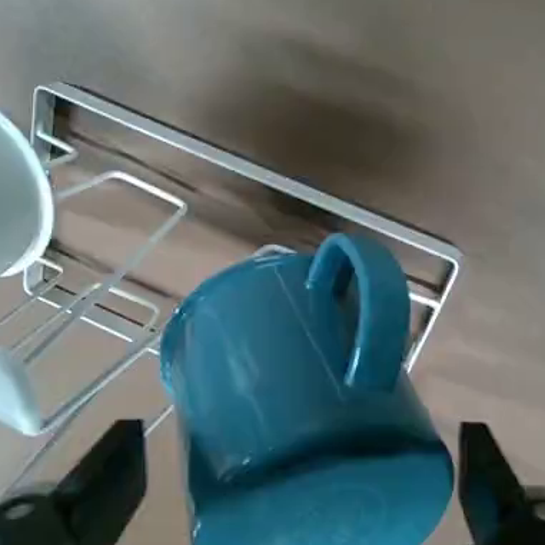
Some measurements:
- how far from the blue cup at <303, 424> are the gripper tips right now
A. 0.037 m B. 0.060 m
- A
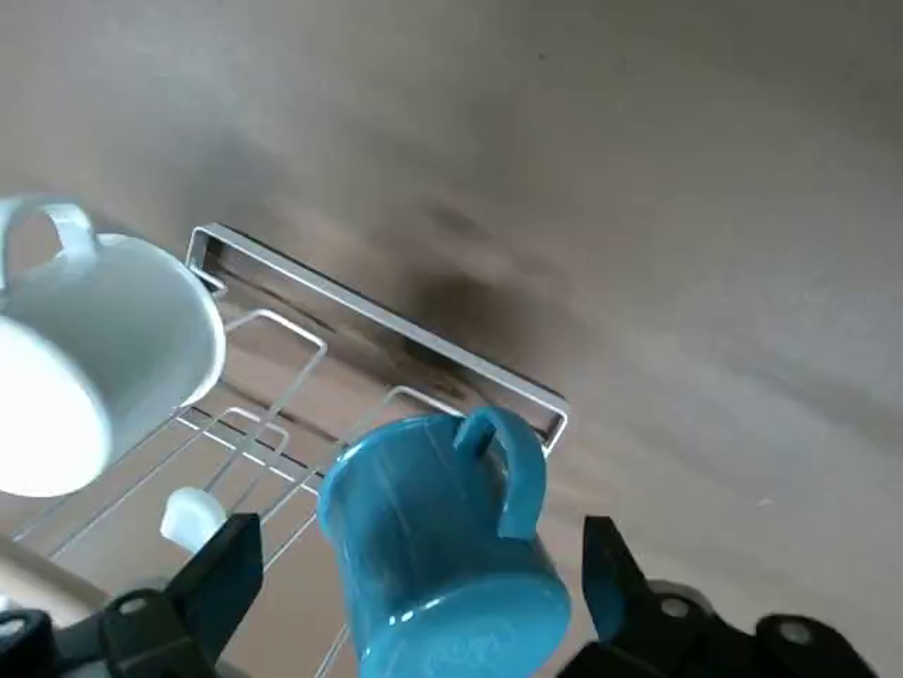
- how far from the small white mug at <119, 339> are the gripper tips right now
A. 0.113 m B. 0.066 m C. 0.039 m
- A
